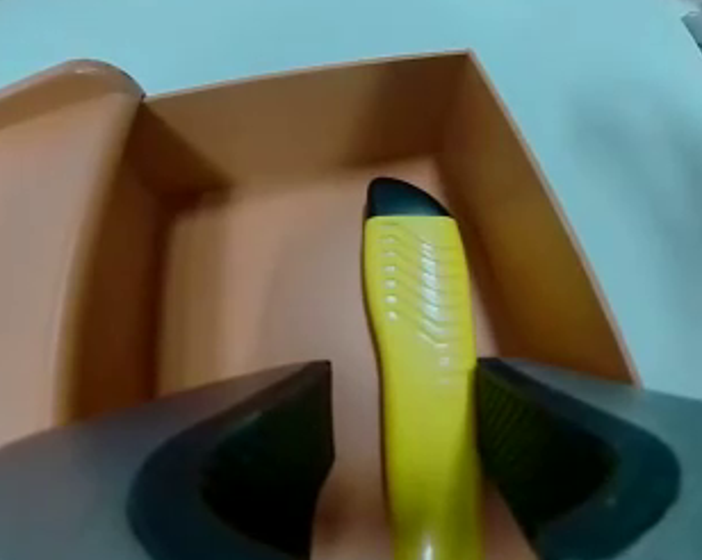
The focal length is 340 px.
What is the true 3D distance from the surface at (477, 281) to the surface at (678, 196)? Round it. Say it as you would aloud. Twelve centimetres.
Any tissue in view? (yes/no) No.
what is distance of the utility knife seen at (418, 383) to the camera
Round it. Say it as you would aloud. If it isn't there, say 'N/A'. Ten centimetres.
